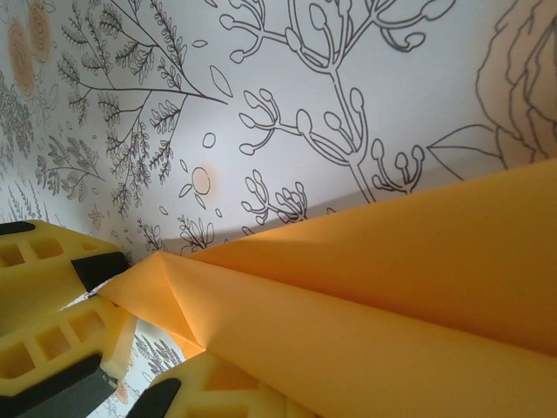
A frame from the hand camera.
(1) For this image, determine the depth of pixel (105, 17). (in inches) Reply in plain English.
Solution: The range from the camera to pixel (105, 17) is 4.8 in.
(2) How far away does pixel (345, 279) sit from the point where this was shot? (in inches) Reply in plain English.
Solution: Pixel (345, 279) has a depth from the camera of 2.9 in.
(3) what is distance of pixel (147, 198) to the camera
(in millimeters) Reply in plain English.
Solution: Measured from the camera, pixel (147, 198) is 131 mm away.
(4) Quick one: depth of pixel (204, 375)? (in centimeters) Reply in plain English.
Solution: The camera sees pixel (204, 375) at a depth of 7.0 cm.
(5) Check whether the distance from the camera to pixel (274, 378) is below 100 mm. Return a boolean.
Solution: true
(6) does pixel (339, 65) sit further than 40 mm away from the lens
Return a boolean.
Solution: true
